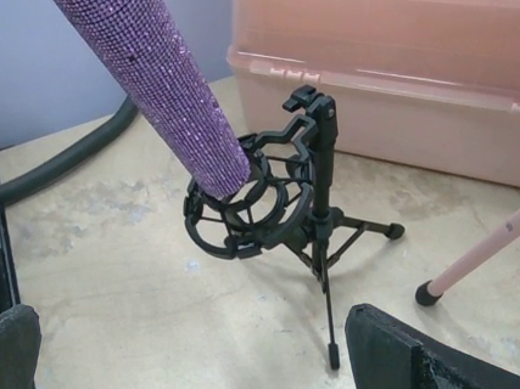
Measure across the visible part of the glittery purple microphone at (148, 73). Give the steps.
True size ≈ 3.4 cm
Edges: (126, 91), (185, 45)
Size in the image = √((185 - 126)² + (91 - 45)²) = 75 px
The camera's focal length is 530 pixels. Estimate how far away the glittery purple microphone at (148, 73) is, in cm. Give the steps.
Depth = focal length × true size / size in the image = 530 × 3.4 / 75 = 24.0 cm
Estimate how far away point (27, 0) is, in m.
0.68
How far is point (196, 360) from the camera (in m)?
0.48
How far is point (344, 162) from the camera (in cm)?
62.9
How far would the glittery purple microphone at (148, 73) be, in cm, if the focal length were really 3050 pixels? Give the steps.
Depth = focal length × true size / size in the image = 3050 × 3.4 / 75 = 138.3 cm
